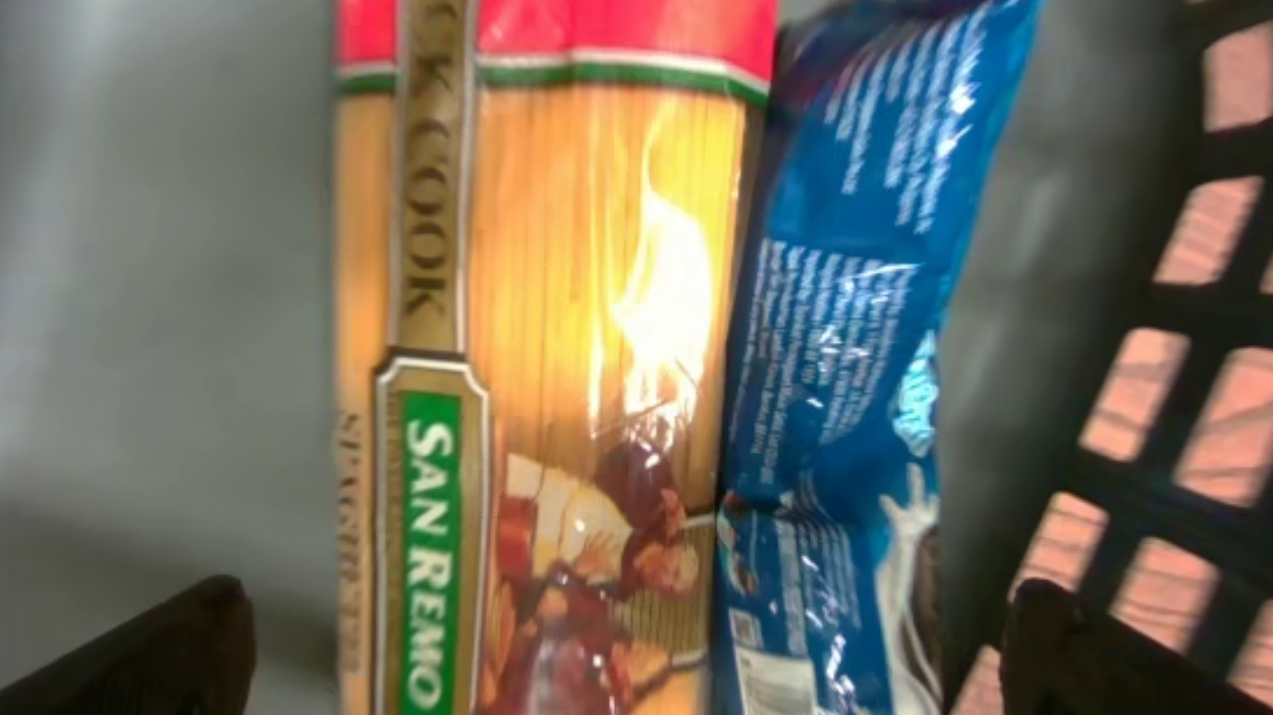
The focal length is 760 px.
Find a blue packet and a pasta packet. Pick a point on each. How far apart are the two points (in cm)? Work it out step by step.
Blue packet: at (902, 68), depth: about 12.3 cm
Pasta packet: at (554, 50), depth: about 13.0 cm
Gap in the image plane: about 5.7 cm
Depth gap = 13.0 - 12.3 = 0.7 cm
Total distance = sqrt(gap in the image plane^2 + depth gap^2) = sqrt(5.7^2 + 0.7^2) = 5.7 cm
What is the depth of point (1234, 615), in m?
0.12
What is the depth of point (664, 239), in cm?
13.1
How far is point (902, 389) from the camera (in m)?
0.14
